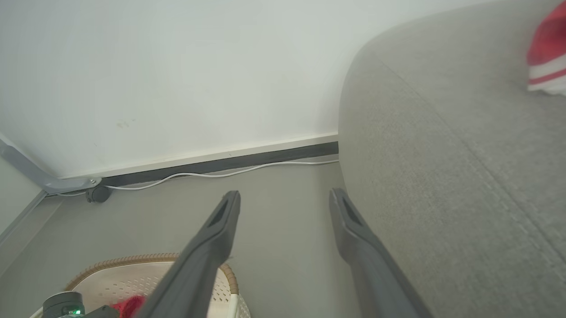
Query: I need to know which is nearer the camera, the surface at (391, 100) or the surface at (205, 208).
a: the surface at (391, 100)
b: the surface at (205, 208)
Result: a
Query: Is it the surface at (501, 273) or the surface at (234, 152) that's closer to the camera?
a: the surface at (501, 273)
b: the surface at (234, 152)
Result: a
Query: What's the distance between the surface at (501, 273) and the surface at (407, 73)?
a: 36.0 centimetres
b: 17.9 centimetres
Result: b
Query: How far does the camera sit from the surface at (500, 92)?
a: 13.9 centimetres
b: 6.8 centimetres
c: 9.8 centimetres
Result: a
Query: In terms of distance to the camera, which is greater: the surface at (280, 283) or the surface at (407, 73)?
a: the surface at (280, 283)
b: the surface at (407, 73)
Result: a
